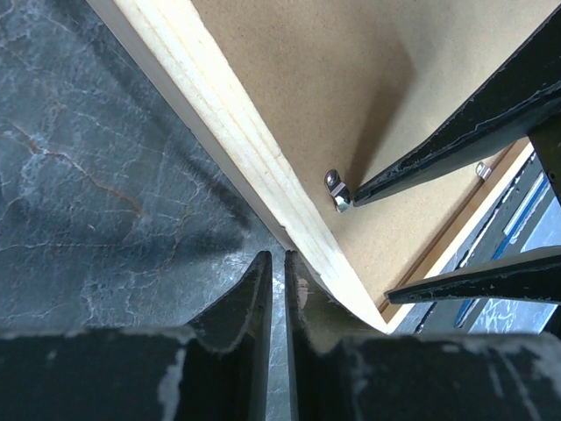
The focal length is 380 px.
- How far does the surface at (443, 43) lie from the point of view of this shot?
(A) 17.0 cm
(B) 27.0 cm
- A
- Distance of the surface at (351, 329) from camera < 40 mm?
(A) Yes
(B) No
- B
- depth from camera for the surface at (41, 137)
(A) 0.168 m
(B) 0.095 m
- B
